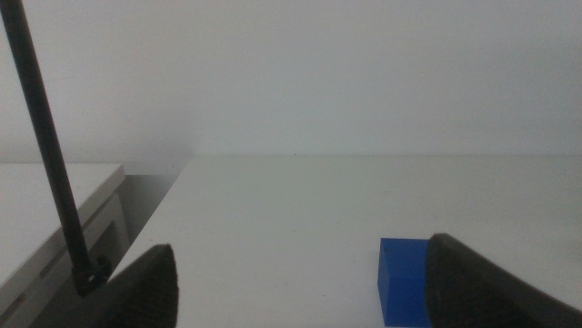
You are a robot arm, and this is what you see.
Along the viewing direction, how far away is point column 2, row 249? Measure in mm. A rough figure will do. 461 mm
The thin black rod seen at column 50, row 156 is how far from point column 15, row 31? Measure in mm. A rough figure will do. 128 mm
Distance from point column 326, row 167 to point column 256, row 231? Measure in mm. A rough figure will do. 197 mm
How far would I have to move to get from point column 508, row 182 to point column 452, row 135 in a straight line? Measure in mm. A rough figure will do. 111 mm
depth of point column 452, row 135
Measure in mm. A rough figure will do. 634 mm
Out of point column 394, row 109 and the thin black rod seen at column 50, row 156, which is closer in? The thin black rod seen at column 50, row 156
